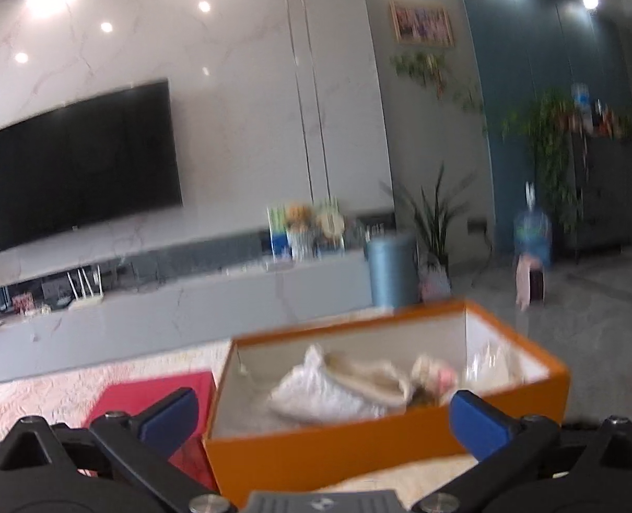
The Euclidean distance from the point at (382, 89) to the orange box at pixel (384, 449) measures 2.23 m.
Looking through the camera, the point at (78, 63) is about 1.69 m away.
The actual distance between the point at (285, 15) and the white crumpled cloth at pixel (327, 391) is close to 2.20 m.
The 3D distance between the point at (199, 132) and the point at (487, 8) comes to 2.15 m.
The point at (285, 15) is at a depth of 1.93 m.
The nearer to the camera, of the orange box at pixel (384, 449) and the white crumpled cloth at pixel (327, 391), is the orange box.
